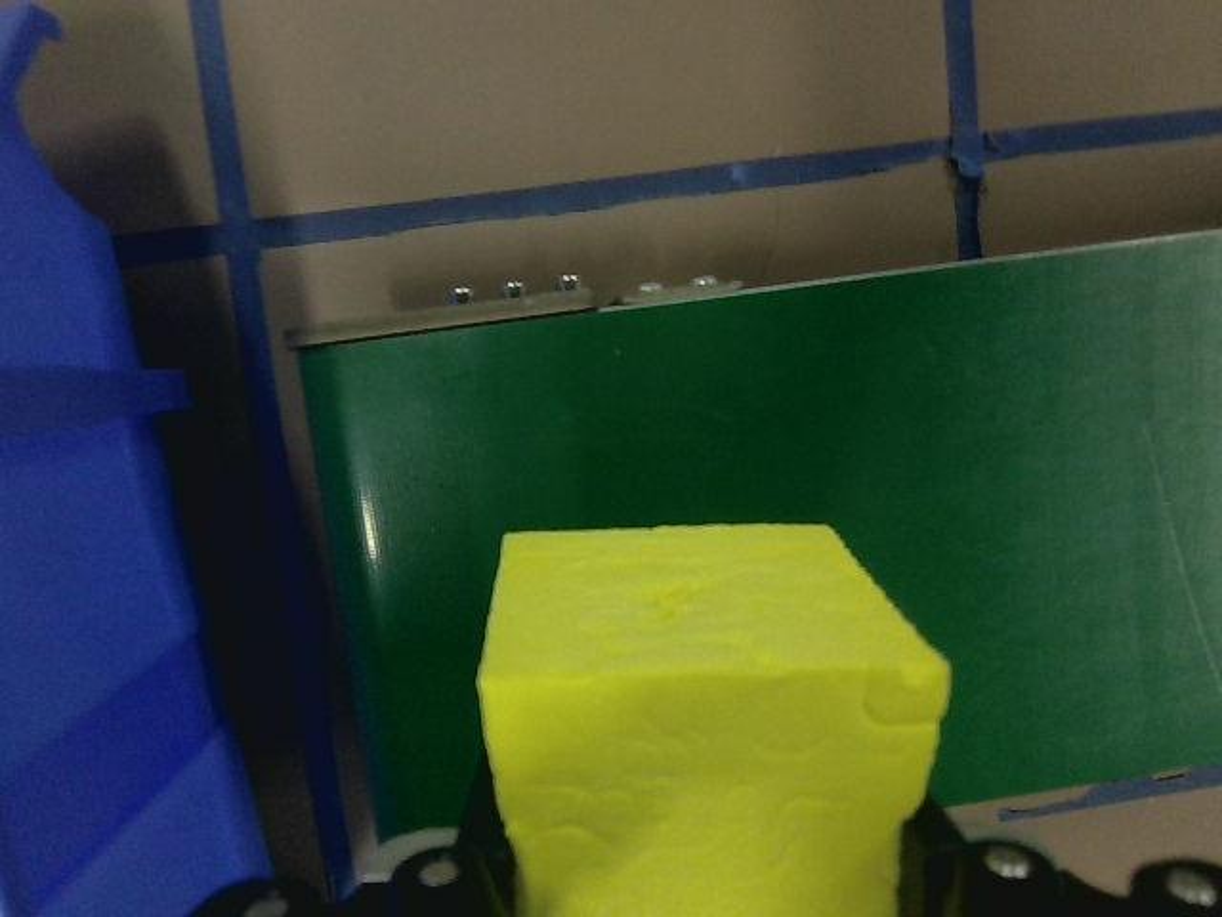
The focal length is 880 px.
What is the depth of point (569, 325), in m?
0.227
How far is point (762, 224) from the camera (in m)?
0.299
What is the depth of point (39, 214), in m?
0.236
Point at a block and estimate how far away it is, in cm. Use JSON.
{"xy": [711, 702], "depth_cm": 11.2}
